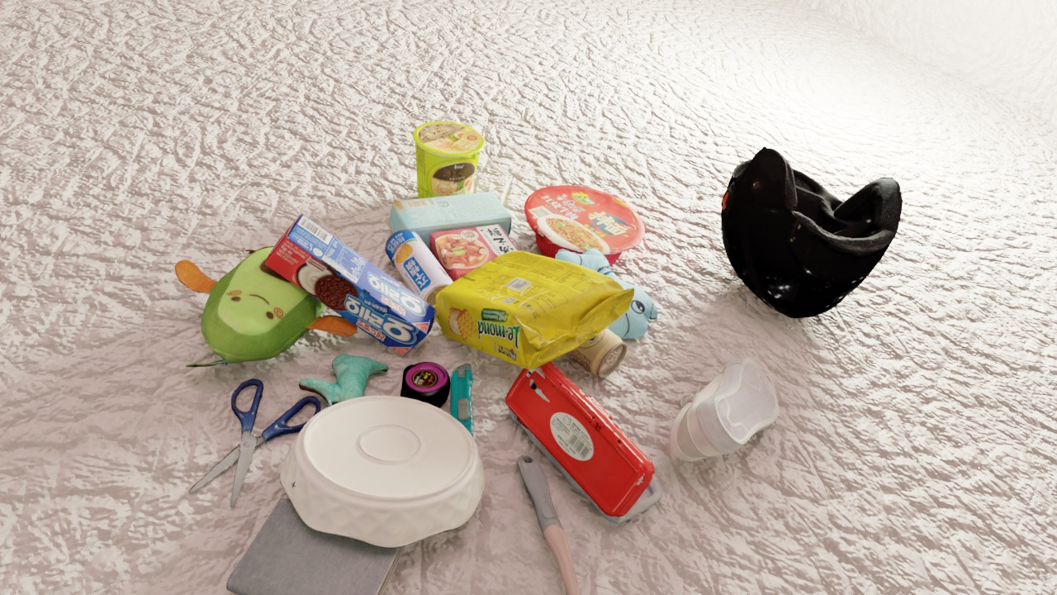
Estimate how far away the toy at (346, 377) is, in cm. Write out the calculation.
Endpoints: (299, 386), (388, 368)
True span ≈ 10.6 cm
Span in pixels = sqrt((388 - 299)^2 + (386 - 368)^2) = 91 px
Focal length ≈ 760 px
Depth = focal length * true span / span in pixels = 760 * 10.6 / 91 = 88.5 cm
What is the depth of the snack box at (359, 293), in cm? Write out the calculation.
Endpoints: (280, 238), (424, 338)
True span ≈ 21.4 cm
Span in pixels = sqrt((424 - 280)^2 + (338 - 238)^2) = 175 px
Depth = focal length * true span / span in pixels = 760 * 21.4 / 175 = 92.9 cm
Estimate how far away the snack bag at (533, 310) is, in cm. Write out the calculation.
Endpoints: (434, 307), (633, 293)
True span ≈ 24.6 cm
Span in pixels = sqrt((633 - 434)^2 + (307 - 293)^2) = 199 px
Depth = focal length * true span / span in pixels = 760 * 24.6 / 199 = 93.9 cm
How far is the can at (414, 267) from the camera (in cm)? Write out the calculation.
Endpoints: (386, 241), (435, 303)
True span ≈ 10.9 cm
Span in pixels = sqrt((435 - 386)^2 + (303 - 241)^2) = 79 px
Depth = focal length * true span / span in pixels = 760 * 10.9 / 79 = 104.9 cm
